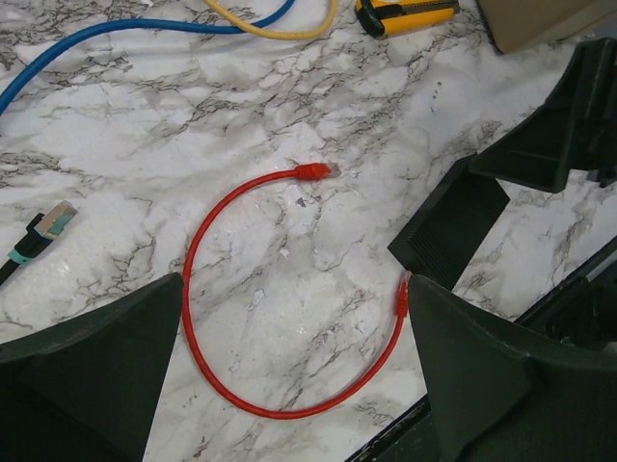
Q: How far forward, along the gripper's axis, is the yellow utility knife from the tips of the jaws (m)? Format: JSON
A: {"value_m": 0.322}
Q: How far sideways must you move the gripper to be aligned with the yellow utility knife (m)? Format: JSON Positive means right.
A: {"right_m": 0.077}
